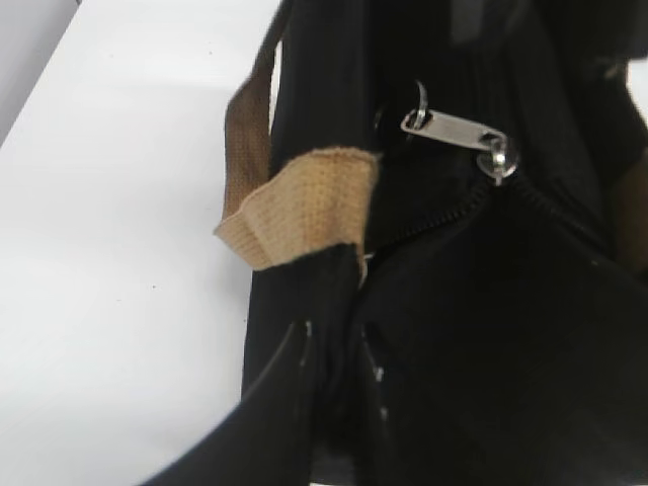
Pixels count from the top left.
Which of the spot at pixel (95, 163) or the spot at pixel (291, 342) is the shorter distance from the camera? the spot at pixel (291, 342)
From the camera, how far is the spot at pixel (305, 420) (cm)? about 7.8cm
Looking at this photo, what's the depth of the spot at pixel (437, 462) (cm)? about 6.6cm
Compare the depth of the spot at pixel (272, 397) and the spot at pixel (119, 318). Which is farther? the spot at pixel (119, 318)
